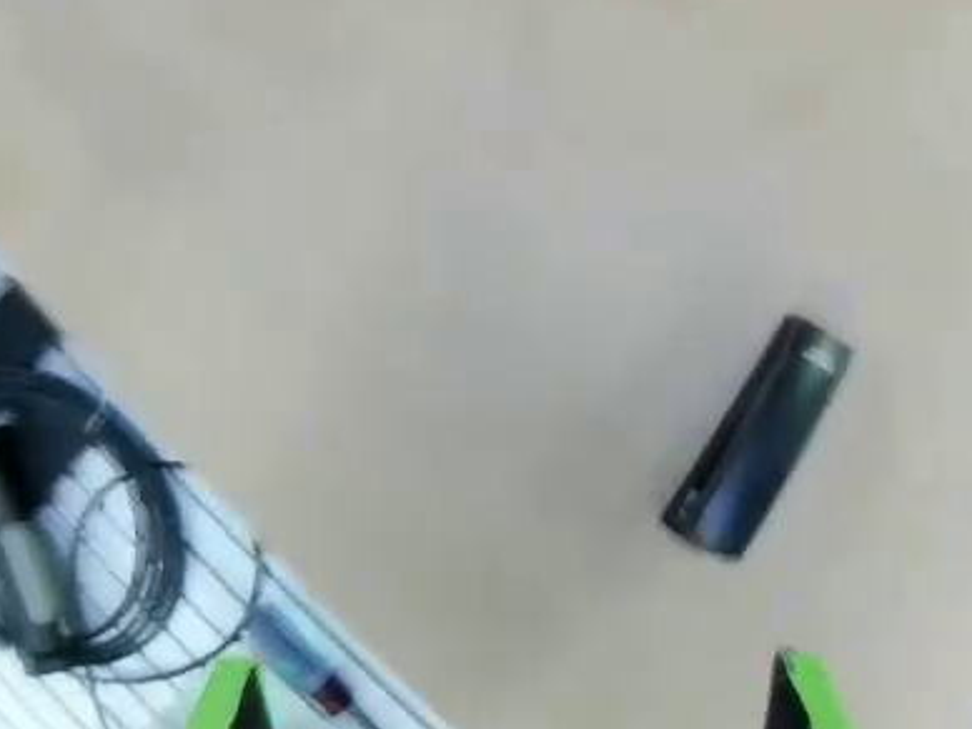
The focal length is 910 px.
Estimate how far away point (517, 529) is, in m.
0.44
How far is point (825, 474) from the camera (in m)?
0.43
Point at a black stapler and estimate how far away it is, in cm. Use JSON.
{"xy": [757, 439], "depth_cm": 39.2}
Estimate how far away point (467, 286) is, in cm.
43.4
